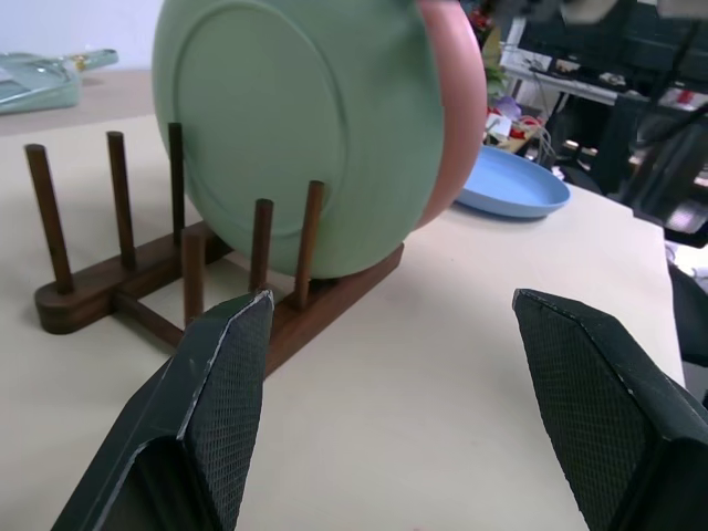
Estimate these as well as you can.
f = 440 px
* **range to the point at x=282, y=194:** 23 centimeters
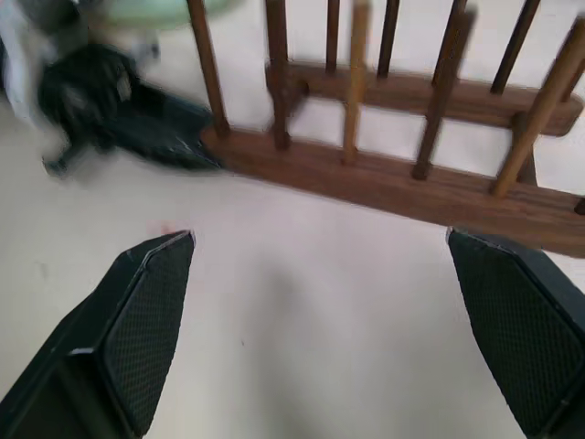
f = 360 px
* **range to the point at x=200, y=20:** 17 centimeters
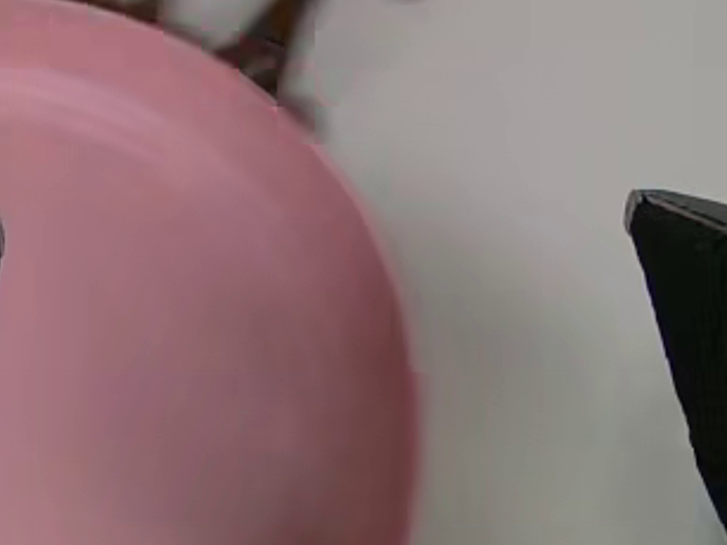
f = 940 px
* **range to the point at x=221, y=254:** 25 centimeters
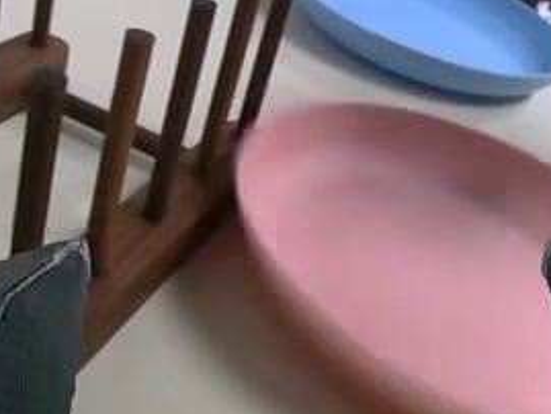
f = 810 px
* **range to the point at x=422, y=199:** 36 centimeters
